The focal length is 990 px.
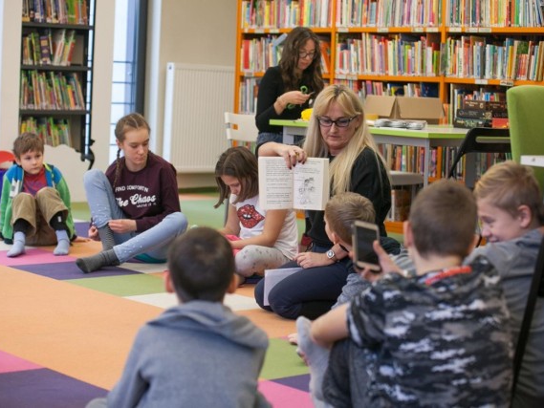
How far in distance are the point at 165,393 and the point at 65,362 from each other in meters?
1.35

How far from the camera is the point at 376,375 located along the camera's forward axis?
6.27 feet

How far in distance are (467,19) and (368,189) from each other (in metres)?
3.20

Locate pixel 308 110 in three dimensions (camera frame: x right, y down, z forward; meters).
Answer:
(0.20, -0.52, 5.55)

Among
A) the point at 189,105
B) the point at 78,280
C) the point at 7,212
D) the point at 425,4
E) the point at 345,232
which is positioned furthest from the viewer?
the point at 189,105

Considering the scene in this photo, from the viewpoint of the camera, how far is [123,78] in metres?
8.31

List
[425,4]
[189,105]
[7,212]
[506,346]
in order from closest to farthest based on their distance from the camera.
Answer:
[506,346] < [7,212] < [425,4] < [189,105]

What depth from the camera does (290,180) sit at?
375 centimetres

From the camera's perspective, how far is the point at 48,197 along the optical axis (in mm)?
5314

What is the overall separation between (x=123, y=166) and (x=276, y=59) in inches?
111

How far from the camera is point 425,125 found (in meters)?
5.37

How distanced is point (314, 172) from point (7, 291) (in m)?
1.45

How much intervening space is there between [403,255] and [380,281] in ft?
1.36

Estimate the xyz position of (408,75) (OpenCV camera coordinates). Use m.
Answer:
(0.94, -0.88, 6.81)

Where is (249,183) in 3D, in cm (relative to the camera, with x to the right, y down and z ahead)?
(-10, -9, 432)

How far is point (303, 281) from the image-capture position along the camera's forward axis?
363 cm

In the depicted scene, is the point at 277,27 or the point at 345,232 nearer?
the point at 345,232

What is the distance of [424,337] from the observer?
5.93ft

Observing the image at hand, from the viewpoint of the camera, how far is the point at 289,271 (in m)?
3.79

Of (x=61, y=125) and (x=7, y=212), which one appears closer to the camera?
(x=7, y=212)

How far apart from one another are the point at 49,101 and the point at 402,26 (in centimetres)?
263

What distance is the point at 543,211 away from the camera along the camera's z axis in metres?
2.20
